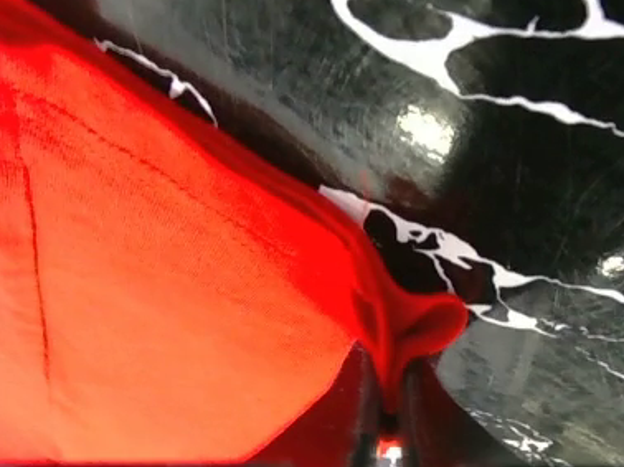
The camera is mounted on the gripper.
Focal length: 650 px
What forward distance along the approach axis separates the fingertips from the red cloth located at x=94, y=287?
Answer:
~35 millimeters
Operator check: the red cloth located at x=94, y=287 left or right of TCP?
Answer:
left
